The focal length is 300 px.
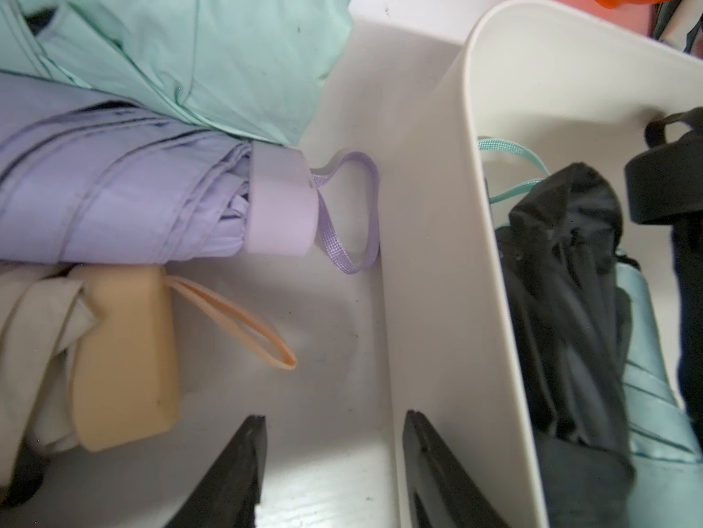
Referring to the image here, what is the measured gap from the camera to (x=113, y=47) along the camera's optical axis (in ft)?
0.259

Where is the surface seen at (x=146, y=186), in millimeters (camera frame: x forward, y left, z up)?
(74, 54, 19)

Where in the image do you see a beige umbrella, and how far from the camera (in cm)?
[115, 357], 8.1 cm

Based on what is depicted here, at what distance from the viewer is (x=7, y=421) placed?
69mm

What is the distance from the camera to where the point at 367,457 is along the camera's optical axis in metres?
0.133

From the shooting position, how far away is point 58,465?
9.5 cm

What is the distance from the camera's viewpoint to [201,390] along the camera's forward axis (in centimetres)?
11.4

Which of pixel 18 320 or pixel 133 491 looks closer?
pixel 18 320

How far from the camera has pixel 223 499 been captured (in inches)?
2.45

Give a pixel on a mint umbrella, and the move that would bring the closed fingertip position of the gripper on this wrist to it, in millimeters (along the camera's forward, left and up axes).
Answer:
[193, 59], offset (-13, 41, 105)

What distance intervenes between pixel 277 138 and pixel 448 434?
0.365 feet

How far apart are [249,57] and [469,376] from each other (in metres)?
0.105

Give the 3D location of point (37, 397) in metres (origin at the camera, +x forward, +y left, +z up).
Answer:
(0.073, 0.082, -0.033)

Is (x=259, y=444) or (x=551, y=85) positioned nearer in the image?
(x=259, y=444)

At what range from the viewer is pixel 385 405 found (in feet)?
0.459

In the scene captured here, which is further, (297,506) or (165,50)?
(297,506)

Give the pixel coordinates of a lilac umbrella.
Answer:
(78, 183)

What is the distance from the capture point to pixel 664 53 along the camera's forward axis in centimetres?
12.5

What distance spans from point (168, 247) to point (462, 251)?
0.082 metres

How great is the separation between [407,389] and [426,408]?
14 mm
